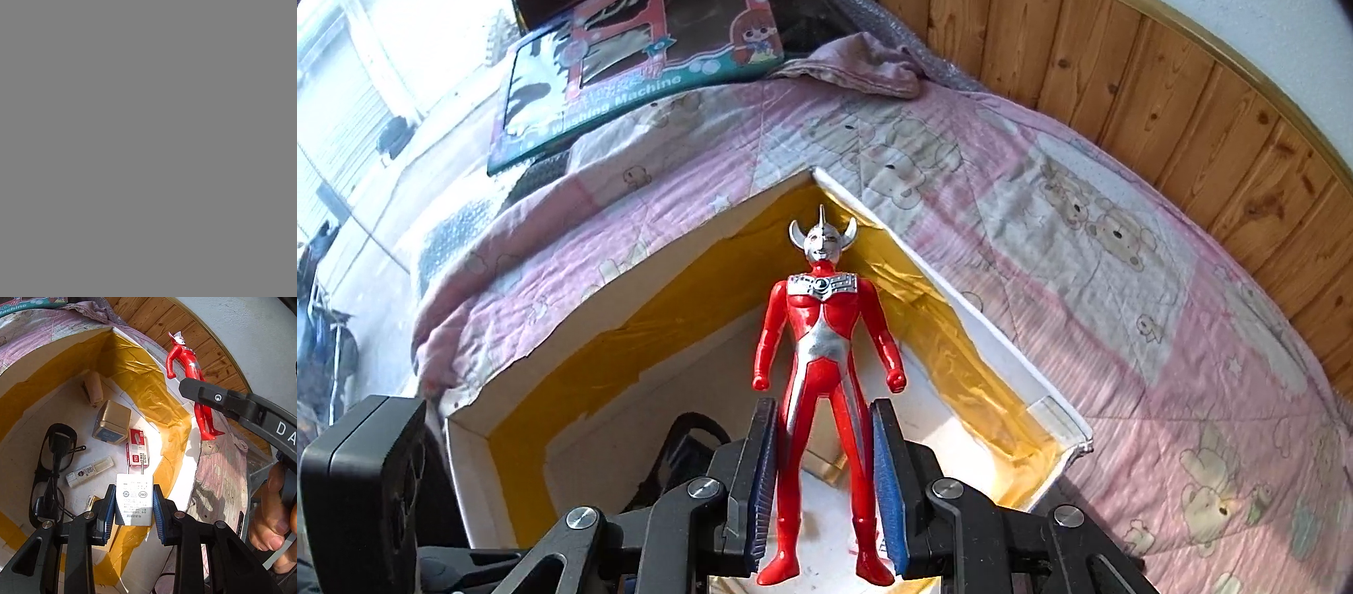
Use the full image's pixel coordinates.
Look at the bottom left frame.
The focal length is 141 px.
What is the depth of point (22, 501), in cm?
14.0
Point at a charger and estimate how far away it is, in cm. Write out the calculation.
Location: (134, 502)
Endpoints: (116, 492), (152, 493)
Size in the image = √((152 - 116)² + (493 - 492)²) = 36 px
Physical size ≈ 2.9 cm
Distance from the camera = focal length × physical size / size in the image = 141 × 2.9 / 36 = 11.4 cm
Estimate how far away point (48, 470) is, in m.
0.169
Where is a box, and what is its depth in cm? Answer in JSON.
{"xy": [47, 354], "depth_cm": 10.7}
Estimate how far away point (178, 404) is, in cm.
23.8
